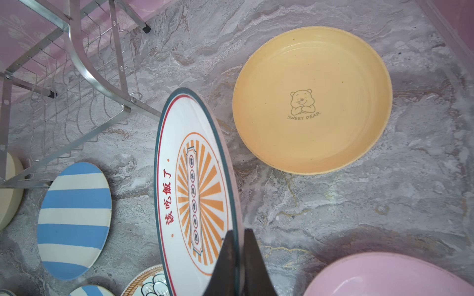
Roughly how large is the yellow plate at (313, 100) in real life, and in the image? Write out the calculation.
Real size ≈ 19.8 cm
Edge pixels: (312, 27), (312, 174)
Size in pixels = 174 − 27 = 147 px
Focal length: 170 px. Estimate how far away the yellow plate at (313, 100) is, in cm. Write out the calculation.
Depth = focal length × real size / size in pixels = 170 × 19.8 / 147 = 22.9 cm
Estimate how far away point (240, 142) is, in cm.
26.9
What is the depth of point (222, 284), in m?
0.060
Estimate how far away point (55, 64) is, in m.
0.461
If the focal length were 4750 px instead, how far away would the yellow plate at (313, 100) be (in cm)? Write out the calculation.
Depth = focal length × real size / size in pixels = 4750 × 19.8 / 147 = 639.8 cm
